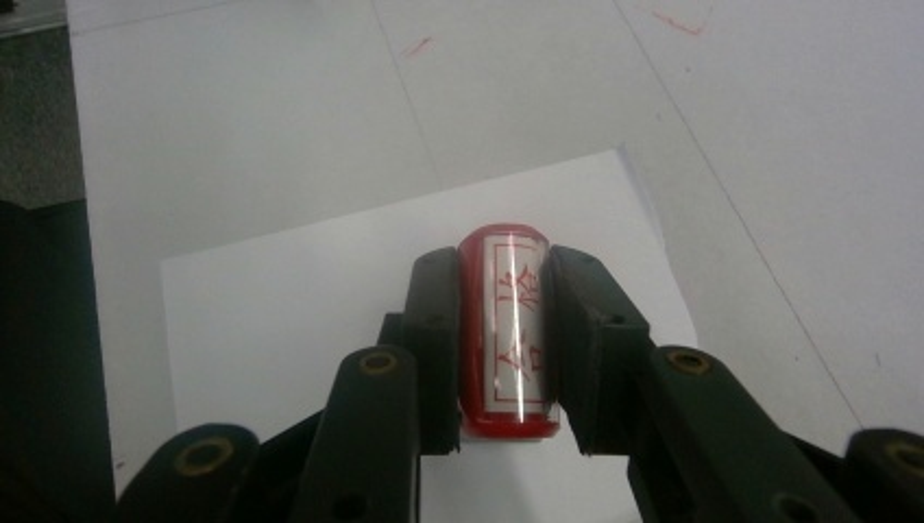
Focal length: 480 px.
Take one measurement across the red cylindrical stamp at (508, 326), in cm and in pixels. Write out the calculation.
Real size ~ 4.1 cm
Edges: (508, 225), (508, 436)
Size in pixels = 436 - 225 = 211 px
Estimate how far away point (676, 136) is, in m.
0.167
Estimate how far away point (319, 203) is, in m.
0.150
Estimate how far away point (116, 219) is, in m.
0.144
